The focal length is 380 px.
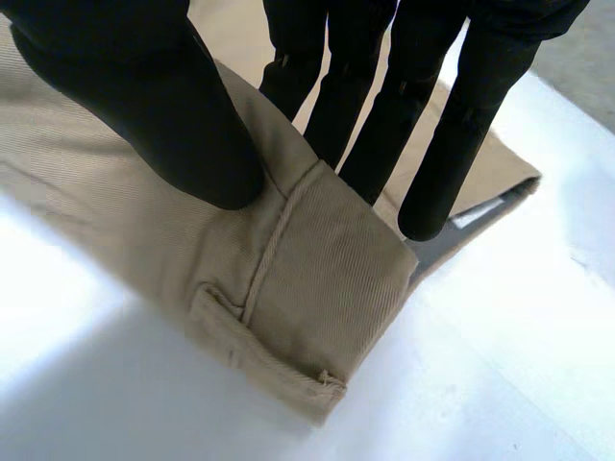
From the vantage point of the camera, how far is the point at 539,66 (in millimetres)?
589

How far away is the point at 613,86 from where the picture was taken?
553 millimetres

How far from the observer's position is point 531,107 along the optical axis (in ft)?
1.728

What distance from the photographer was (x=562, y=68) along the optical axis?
0.575 metres

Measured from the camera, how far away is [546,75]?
58.8 cm
